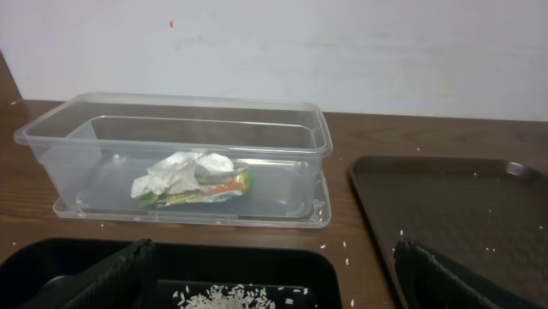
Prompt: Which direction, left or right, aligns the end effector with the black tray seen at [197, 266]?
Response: Left.

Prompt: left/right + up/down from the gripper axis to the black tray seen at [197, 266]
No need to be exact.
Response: 7 centimetres left and 13 centimetres down.

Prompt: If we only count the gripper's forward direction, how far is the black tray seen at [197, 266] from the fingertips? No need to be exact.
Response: 11 centimetres.

